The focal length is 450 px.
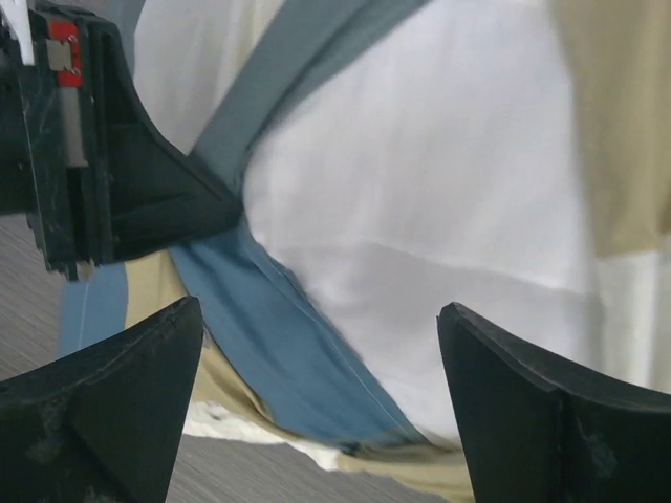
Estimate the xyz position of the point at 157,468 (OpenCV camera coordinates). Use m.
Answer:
(-0.044, 0.054, 0.110)

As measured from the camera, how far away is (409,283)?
8.26 inches

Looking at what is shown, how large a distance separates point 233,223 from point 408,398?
0.409 ft

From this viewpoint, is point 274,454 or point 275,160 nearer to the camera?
point 275,160

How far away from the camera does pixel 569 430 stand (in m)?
0.07

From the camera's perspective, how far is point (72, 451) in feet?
0.24

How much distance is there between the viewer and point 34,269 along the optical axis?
0.35 metres

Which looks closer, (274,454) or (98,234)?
(98,234)

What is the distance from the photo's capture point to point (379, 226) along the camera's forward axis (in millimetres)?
217

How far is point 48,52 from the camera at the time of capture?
14.1cm

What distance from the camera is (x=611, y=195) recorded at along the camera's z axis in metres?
0.20

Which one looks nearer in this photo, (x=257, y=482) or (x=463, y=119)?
(x=463, y=119)

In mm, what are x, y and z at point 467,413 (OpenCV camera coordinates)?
(35, 43, 120)

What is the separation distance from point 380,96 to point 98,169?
0.418 ft

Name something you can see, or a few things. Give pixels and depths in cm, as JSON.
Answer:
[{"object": "pillowcase", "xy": [435, 178], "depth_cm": 21.4}]

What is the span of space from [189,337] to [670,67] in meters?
0.22

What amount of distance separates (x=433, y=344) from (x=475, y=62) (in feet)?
0.43

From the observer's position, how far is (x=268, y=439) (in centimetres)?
30.2
